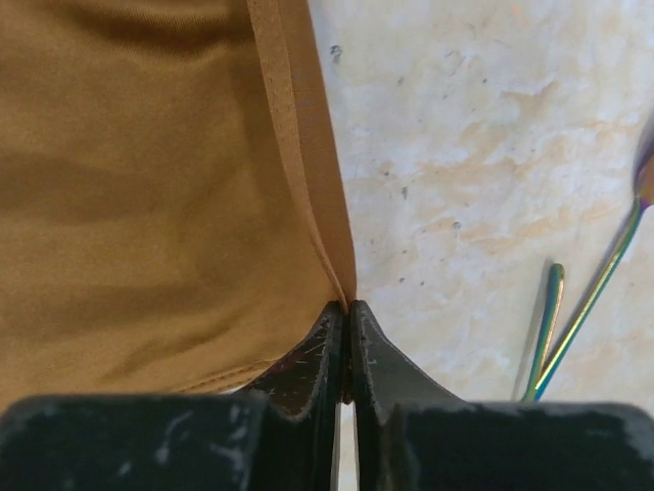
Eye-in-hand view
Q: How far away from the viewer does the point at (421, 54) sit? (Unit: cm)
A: 15.8 centimeters.
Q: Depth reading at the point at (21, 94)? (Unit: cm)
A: 13.0 centimeters.
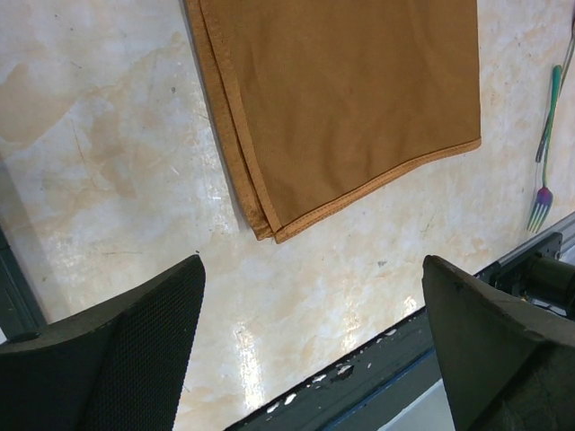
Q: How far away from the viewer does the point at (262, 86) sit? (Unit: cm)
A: 23.6 centimeters.
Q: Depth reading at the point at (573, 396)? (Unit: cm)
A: 6.0 centimeters.
